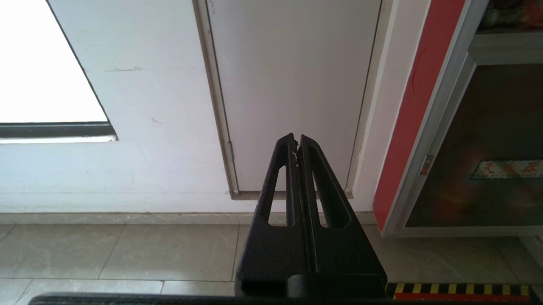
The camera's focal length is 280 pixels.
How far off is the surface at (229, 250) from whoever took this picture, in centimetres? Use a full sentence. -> Along the camera's viewing axis, the surface at (229, 250) is 131.3 centimetres out.
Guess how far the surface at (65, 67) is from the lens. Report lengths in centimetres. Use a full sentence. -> The range from the camera to the surface at (65, 67) is 99.0 centimetres.
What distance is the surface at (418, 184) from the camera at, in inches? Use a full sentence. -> The surface at (418, 184) sits 36.9 inches from the camera.
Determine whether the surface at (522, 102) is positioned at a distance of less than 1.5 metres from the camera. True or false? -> True.
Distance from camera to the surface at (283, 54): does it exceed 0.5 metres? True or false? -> True.
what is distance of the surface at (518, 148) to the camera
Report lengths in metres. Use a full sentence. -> The depth of the surface at (518, 148) is 0.832 metres.
